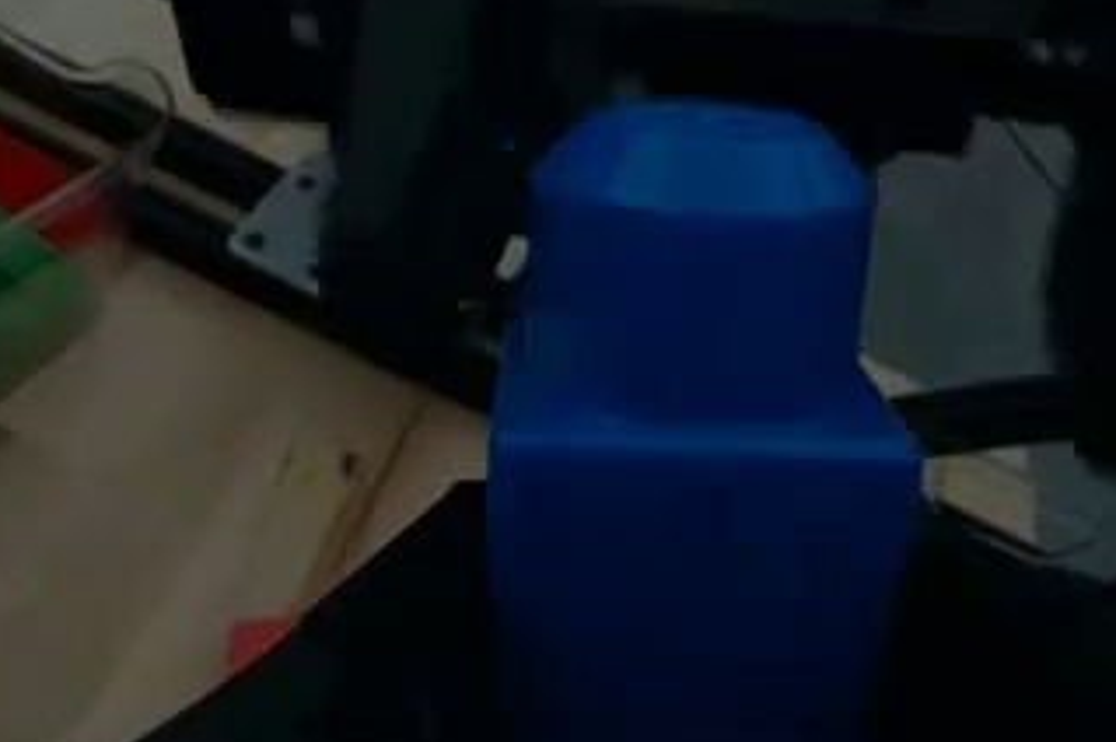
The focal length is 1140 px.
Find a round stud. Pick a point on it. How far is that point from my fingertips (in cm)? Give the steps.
Where the fingertips would meet: at (683, 540), depth ≈ 11.0 cm
Round stud: at (694, 491), depth ≈ 8.1 cm
Forward = object depth − fingertip depth = 8.1 − 11.0 = -2.9 cm
Right of the fingertips ≈ -0.2 cm
Down from the fingertips ≈ -0.8 cm
Total distance = √(forward² + right² + down²) = √((-2.9)² + (-0.2)² + (-0.8)²) = 3.0 cm
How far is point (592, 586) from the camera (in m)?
0.083
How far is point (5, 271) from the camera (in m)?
0.397
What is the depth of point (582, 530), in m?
0.082
